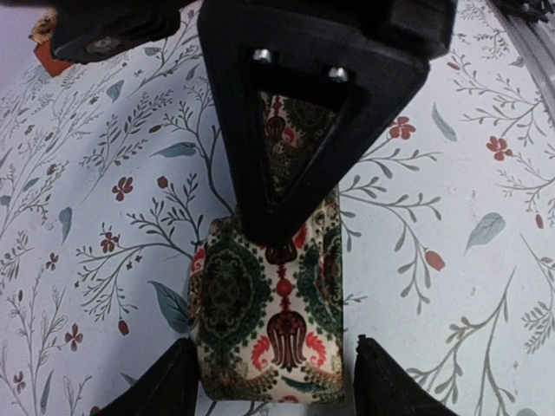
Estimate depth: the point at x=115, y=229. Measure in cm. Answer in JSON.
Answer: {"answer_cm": 15.2}
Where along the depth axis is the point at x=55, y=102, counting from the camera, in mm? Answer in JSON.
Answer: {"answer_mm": 252}
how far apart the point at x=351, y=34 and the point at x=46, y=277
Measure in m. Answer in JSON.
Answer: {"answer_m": 0.202}
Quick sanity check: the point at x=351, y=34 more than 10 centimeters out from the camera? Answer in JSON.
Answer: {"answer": false}
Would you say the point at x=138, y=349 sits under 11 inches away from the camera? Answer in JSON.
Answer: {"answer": true}
